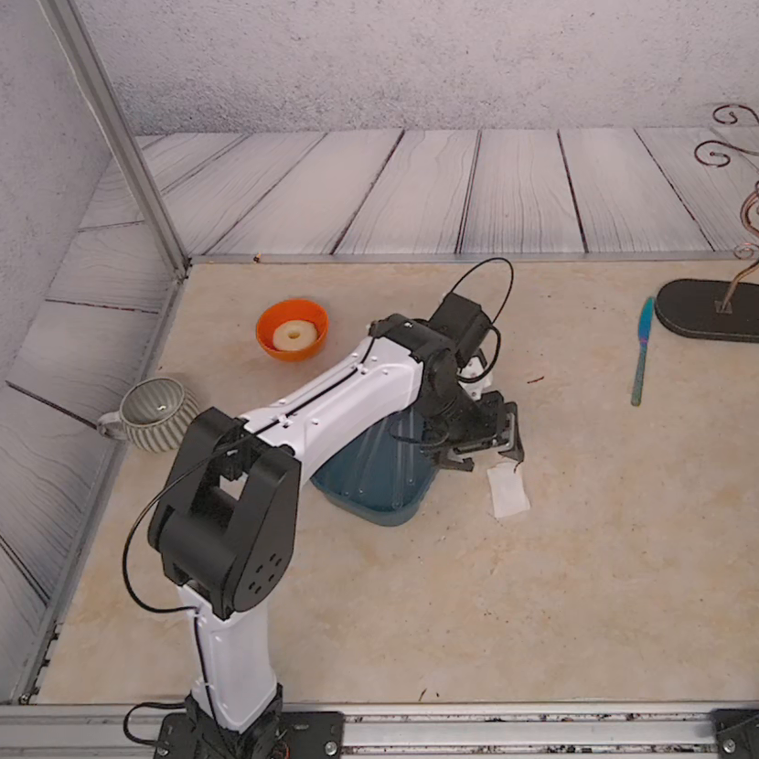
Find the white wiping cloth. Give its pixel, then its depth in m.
(507, 491), 0.929 m
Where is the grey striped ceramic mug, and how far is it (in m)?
(143, 418), 1.008 m
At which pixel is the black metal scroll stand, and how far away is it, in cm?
(733, 309), 113.3 cm
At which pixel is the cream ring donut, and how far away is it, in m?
(289, 335), 1.077 m
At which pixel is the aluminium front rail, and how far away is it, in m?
(10, 748), 0.756 m
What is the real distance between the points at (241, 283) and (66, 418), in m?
0.37
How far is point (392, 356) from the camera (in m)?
0.64
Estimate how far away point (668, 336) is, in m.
1.11
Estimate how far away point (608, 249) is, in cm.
126.5
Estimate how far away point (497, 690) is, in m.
0.79
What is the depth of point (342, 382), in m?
0.58
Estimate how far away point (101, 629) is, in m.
0.83
